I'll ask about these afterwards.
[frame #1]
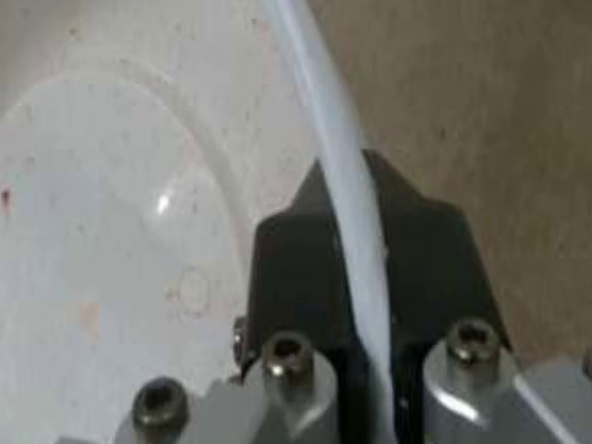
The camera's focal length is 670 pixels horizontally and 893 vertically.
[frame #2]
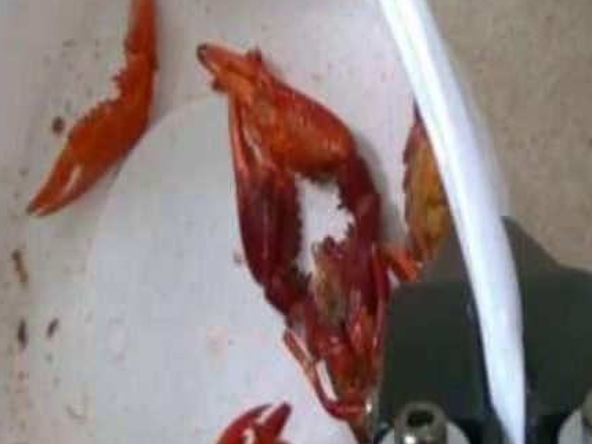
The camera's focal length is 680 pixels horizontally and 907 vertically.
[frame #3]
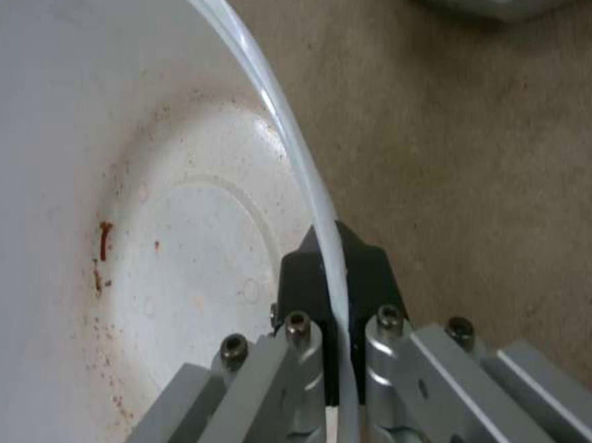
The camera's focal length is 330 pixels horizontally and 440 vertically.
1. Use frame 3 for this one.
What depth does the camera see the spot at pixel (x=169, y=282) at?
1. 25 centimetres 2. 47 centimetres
1
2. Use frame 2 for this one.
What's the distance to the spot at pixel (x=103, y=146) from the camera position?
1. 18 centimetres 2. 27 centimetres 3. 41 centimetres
2
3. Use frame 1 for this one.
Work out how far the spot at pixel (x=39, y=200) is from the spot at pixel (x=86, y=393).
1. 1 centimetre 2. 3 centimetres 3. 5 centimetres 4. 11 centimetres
3
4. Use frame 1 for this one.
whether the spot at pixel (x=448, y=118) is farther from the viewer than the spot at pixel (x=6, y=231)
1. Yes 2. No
1
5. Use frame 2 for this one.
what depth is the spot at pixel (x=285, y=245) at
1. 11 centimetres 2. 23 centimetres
2
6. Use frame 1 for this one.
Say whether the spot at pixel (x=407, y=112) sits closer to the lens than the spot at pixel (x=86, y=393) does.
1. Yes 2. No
2
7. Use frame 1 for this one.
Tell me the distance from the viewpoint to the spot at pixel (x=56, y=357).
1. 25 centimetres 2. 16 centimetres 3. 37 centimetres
1
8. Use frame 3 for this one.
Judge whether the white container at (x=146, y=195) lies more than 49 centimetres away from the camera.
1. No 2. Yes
1
